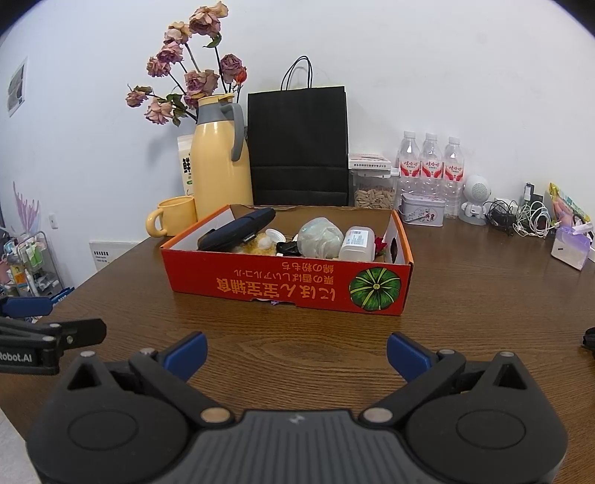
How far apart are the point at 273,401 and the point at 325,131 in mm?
585

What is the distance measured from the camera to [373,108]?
64.2 centimetres

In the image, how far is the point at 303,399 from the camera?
0.732 feet

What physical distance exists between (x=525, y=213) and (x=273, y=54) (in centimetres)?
85.0

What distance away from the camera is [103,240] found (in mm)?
1085

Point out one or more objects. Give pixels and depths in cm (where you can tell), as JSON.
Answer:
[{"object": "iridescent crumpled wrap", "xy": [320, 236], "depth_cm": 36.3}, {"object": "red cardboard box", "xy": [260, 285], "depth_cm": 34.1}, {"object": "seed jar", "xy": [374, 186], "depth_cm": 62.0}, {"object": "dark blue pouch", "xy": [238, 229], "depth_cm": 36.5}, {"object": "white bottle", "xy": [357, 238], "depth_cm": 36.1}, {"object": "red rose", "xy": [380, 245]}]

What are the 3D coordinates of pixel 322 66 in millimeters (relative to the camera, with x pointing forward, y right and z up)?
(614, 65, 556)

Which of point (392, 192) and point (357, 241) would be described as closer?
point (357, 241)

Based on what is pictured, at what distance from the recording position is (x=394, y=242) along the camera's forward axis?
0.414m

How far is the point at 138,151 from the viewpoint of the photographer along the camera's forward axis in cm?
84.1

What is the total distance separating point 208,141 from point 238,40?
42.0 cm

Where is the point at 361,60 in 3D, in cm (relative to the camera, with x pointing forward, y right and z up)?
(58.0, 17.1, 56.6)

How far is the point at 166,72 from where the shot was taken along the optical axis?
1.759 feet

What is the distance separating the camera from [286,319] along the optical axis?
0.325 metres

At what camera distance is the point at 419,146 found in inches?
25.69

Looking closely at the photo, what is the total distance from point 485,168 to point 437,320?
605 mm

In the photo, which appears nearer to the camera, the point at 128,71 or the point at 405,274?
the point at 405,274

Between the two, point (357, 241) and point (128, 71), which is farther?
point (128, 71)
